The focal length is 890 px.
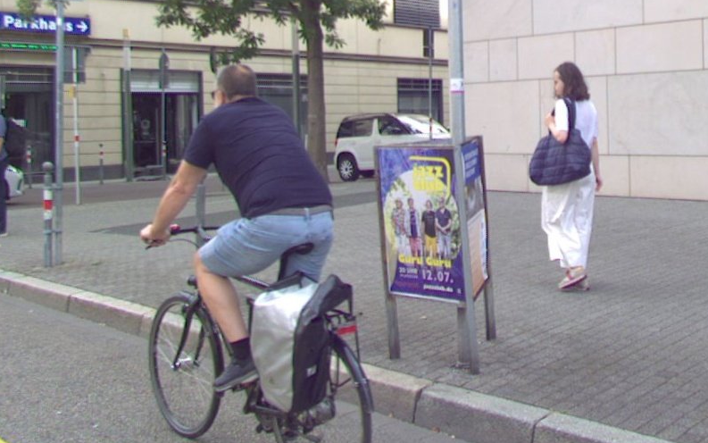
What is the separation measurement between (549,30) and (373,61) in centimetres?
2492

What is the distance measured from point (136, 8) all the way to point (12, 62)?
4.24 meters

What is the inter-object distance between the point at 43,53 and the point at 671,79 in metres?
21.4

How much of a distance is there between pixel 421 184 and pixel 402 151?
23 centimetres

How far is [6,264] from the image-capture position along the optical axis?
33.8 ft

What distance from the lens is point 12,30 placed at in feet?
89.4

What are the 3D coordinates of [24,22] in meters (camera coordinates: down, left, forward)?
(-4.63, 7.62, 22.42)

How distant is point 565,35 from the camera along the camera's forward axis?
12620 mm

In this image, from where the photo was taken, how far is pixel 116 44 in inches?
1171

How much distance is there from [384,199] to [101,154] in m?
24.7

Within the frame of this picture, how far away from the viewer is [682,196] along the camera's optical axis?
11378 millimetres

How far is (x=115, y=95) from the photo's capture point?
2970 cm

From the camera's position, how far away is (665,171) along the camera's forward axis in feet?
37.5

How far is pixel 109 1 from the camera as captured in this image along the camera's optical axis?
96.4 feet

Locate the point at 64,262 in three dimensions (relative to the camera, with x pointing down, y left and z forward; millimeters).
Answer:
(372, 2919, 10026)

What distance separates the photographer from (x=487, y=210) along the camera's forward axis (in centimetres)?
538

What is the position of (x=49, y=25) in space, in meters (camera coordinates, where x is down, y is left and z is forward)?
(-5.71, 8.82, 27.94)
